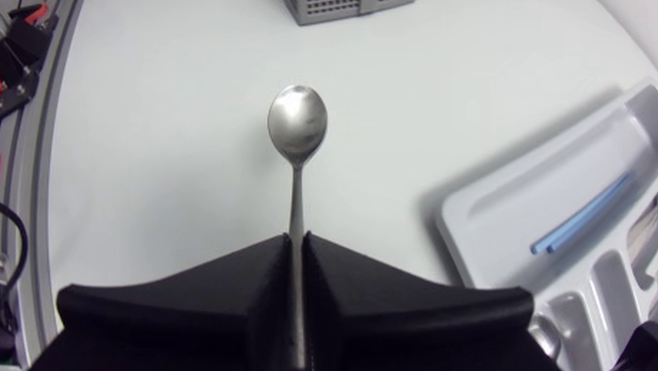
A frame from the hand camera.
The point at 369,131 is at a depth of 24.6 centimeters.
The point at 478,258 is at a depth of 20.6 centimeters.
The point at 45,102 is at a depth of 23.4 centimeters.
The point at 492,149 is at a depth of 24.3 centimeters.
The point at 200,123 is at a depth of 24.6 centimeters.
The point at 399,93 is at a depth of 26.2 centimeters.
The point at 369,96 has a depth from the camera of 26.0 centimeters.
